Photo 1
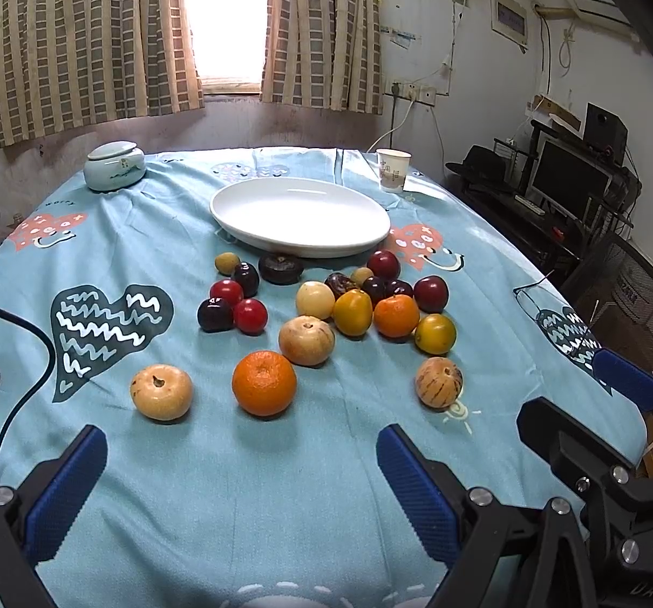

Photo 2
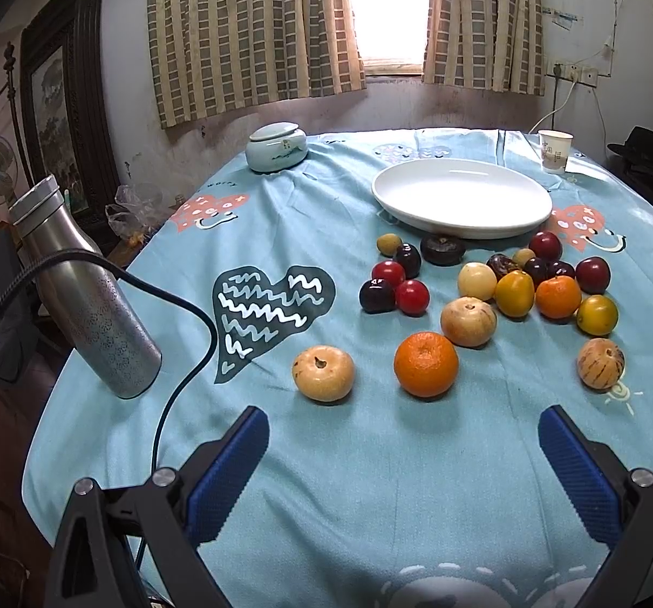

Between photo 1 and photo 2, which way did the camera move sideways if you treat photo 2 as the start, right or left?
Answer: right
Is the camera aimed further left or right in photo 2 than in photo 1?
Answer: left
